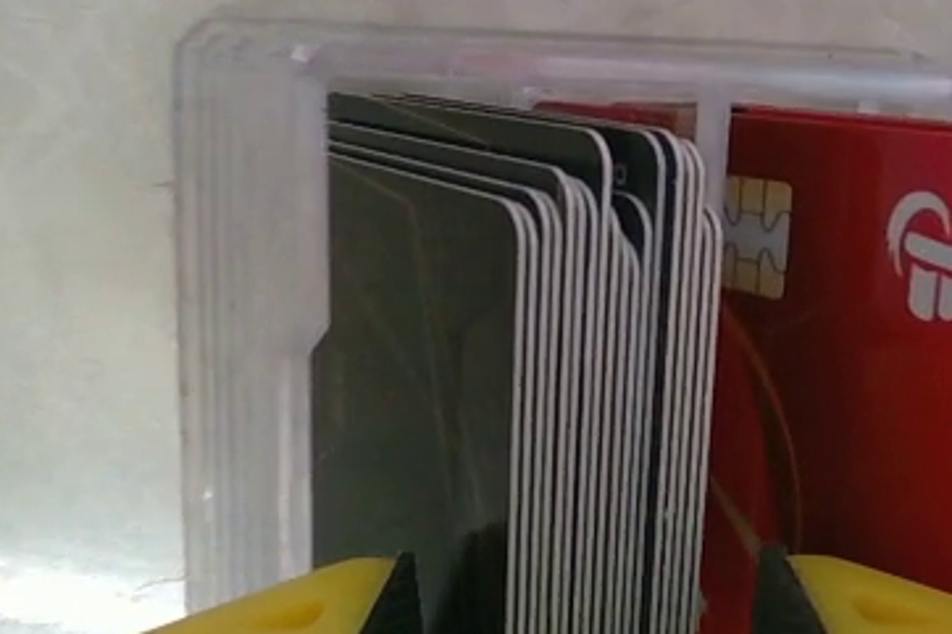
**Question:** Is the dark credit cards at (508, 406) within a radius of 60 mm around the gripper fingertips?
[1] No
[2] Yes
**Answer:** [2]

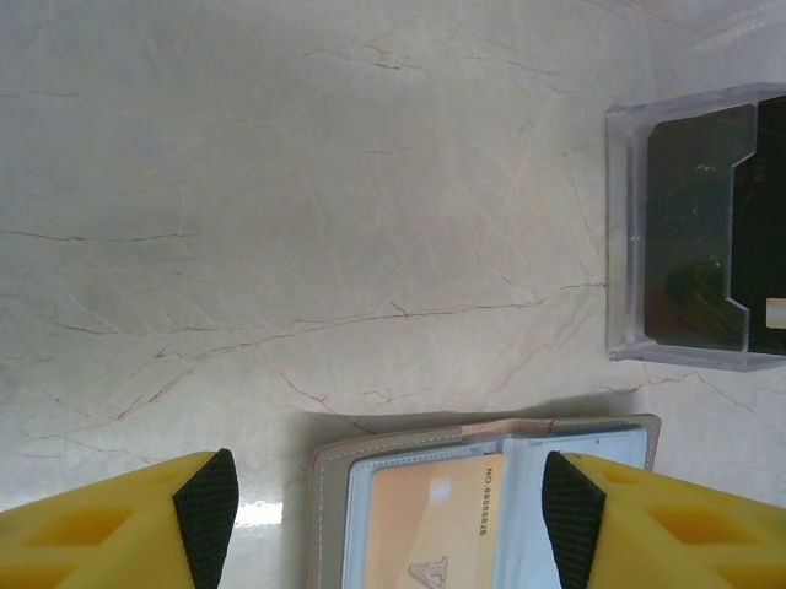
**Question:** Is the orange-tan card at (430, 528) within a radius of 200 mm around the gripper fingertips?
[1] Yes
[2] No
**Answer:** [1]

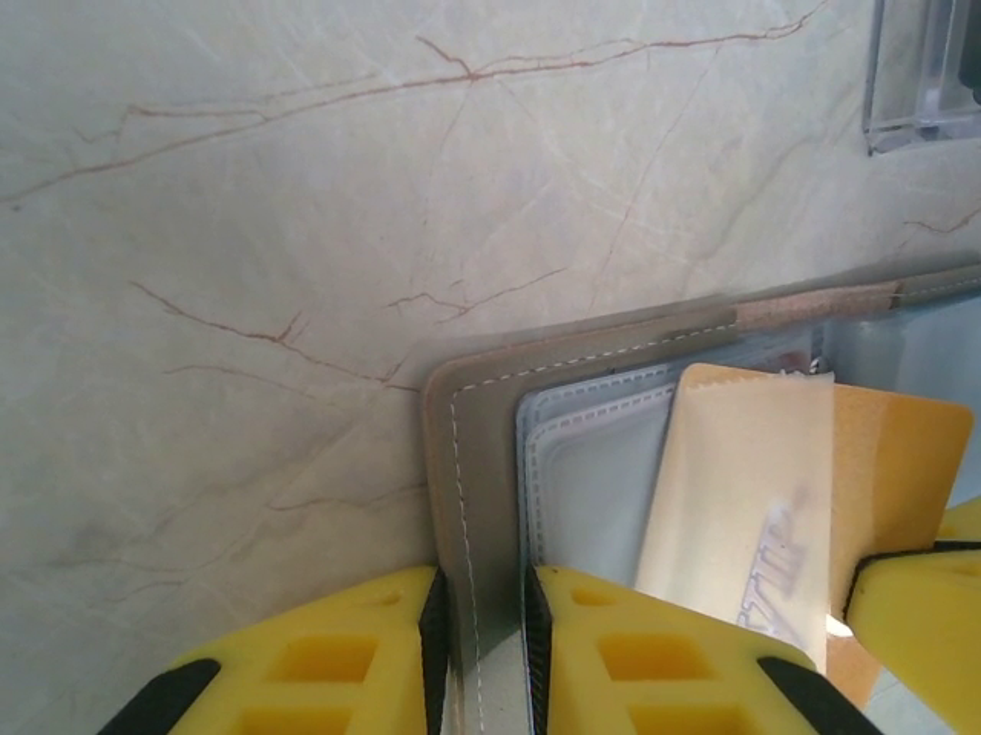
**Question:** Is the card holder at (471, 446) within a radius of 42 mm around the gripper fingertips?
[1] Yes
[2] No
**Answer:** [1]

